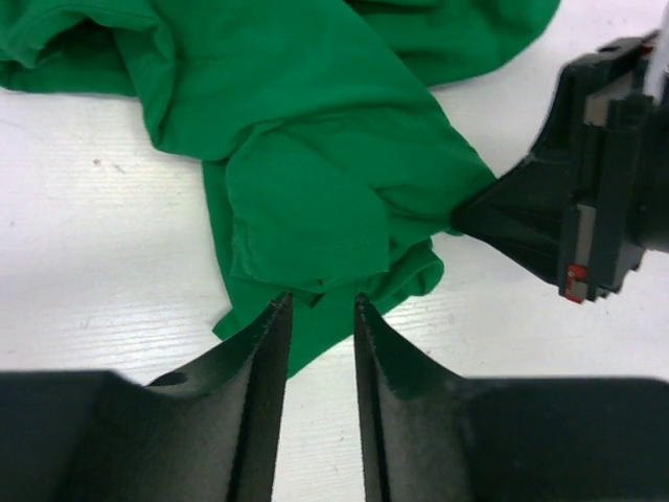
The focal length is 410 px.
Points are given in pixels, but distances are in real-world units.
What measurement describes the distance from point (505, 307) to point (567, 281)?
0.123 m

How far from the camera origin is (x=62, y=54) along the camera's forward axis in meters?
0.206

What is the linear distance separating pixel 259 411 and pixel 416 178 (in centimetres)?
15.7

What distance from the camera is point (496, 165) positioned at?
0.282 m

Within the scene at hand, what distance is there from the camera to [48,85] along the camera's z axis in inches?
8.33

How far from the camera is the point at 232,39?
0.199 m

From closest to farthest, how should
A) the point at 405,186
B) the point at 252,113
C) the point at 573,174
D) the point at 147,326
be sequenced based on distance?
the point at 573,174 → the point at 252,113 → the point at 405,186 → the point at 147,326

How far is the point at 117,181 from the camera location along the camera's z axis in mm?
228

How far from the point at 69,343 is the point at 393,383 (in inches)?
8.98

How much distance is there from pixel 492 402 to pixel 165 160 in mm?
239

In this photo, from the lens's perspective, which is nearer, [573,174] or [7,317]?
[573,174]

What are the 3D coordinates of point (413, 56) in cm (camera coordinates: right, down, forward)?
(4.4, -12.1, 24.8)

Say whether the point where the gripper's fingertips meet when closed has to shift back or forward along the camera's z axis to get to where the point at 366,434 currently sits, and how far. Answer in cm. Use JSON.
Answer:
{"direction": "back", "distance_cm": 5.8}

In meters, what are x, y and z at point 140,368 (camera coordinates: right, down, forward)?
(-0.120, 0.068, 0.241)

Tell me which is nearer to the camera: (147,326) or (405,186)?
(405,186)

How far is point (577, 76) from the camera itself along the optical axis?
0.147 m

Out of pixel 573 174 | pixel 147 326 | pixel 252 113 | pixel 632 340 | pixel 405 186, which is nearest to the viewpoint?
pixel 573 174

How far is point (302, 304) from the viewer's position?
0.806 ft

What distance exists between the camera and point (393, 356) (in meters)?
0.092

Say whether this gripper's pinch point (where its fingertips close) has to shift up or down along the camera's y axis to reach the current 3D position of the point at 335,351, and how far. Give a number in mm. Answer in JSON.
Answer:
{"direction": "down", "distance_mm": 40}

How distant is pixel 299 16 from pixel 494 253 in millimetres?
196

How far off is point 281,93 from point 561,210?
0.466 ft

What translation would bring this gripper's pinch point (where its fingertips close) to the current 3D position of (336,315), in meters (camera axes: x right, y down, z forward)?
(0.005, 0.013, 0.104)

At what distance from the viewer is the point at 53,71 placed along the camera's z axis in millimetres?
209

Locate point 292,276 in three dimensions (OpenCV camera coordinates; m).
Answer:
(-0.024, 0.011, 0.199)

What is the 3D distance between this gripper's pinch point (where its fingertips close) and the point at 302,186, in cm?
7.5

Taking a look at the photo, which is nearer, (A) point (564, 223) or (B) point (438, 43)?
(A) point (564, 223)
